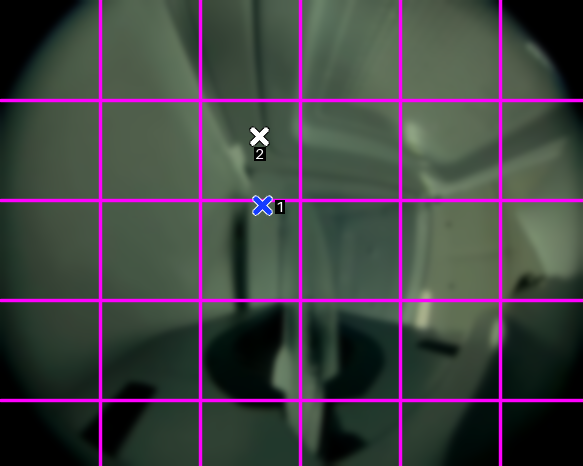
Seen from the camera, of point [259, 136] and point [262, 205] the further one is point [262, 205].
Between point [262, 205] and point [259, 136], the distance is 6 centimetres.
